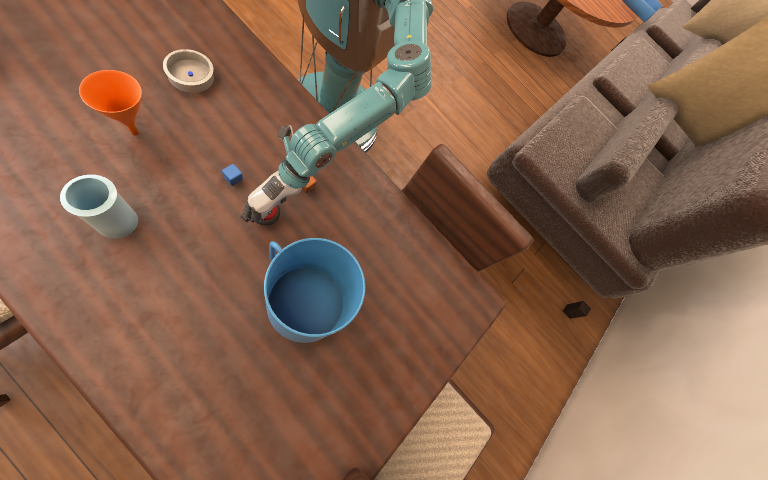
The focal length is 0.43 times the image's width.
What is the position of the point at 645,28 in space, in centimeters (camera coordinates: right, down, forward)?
(182.3, -147.4, 240.9)

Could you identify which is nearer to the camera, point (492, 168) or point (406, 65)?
point (406, 65)

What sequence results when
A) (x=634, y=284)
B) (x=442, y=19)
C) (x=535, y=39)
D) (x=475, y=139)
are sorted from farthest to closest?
(x=535, y=39), (x=442, y=19), (x=475, y=139), (x=634, y=284)

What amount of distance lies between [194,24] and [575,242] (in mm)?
1749

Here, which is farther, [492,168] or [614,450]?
[492,168]

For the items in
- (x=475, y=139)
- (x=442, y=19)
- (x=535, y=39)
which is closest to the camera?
(x=475, y=139)

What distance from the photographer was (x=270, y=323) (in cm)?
76.4

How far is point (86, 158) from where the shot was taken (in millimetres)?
765

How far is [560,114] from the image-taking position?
5.694 ft

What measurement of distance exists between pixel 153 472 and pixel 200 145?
69.2 centimetres

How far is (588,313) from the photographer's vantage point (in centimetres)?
202.9

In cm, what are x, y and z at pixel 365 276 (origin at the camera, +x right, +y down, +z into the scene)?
(-4.6, 9.1, 86.5)

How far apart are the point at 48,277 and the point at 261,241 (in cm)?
39.8

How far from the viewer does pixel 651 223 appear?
1488 mm

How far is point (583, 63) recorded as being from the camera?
287.9cm

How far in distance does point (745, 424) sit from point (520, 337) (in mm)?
852

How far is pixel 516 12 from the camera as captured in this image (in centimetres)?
278.0

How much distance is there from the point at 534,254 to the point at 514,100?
1.157 metres

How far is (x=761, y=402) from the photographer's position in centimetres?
113.4

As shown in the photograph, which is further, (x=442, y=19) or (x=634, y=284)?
(x=442, y=19)

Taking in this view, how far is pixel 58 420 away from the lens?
1.196m

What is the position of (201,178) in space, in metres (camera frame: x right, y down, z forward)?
(-0.436, -0.147, 0.826)

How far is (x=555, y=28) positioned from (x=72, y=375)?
359.4cm
